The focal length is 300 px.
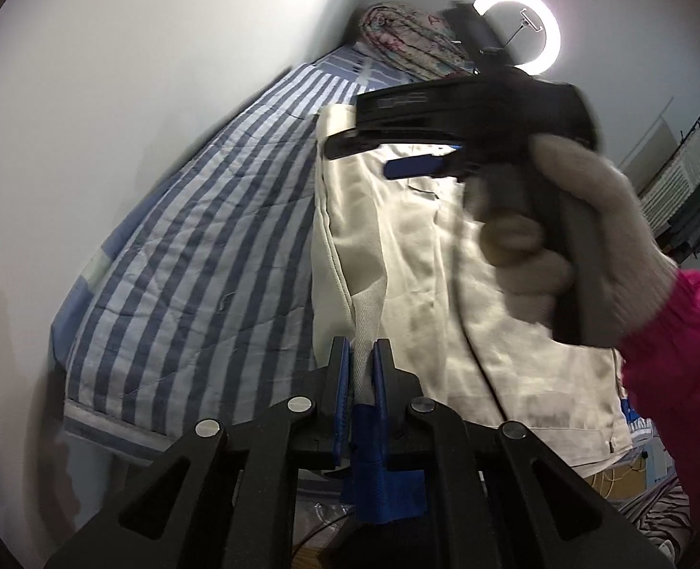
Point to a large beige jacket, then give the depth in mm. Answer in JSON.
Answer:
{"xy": [420, 275], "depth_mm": 260}

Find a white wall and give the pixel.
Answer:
(116, 111)

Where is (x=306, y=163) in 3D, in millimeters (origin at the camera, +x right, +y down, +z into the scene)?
(-51, -141, 323)

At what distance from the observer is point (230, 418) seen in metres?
0.155

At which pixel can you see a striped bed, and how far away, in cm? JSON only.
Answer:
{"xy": [198, 266], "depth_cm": 20.6}

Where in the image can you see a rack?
[690, 202]

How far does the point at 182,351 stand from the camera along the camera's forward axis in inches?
6.66

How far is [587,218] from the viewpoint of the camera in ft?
0.283

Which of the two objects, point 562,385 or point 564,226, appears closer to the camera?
point 564,226

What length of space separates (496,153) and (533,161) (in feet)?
0.051

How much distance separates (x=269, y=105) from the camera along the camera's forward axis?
374 millimetres

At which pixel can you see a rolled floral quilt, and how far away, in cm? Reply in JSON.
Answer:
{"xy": [406, 44], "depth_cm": 88.0}

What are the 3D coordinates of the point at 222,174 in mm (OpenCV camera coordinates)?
(-129, -108, 263)

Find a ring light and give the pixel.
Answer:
(526, 30)

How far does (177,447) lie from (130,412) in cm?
12.4

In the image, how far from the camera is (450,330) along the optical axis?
26.0 cm

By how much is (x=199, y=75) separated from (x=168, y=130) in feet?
0.212

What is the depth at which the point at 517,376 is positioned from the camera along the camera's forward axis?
256 millimetres

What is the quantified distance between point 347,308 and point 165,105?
231 millimetres

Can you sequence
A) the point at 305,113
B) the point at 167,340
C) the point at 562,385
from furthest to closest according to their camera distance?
the point at 305,113, the point at 562,385, the point at 167,340

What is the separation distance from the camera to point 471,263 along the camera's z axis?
32.4cm

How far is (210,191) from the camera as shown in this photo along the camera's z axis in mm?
247

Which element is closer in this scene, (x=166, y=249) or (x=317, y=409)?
(x=317, y=409)
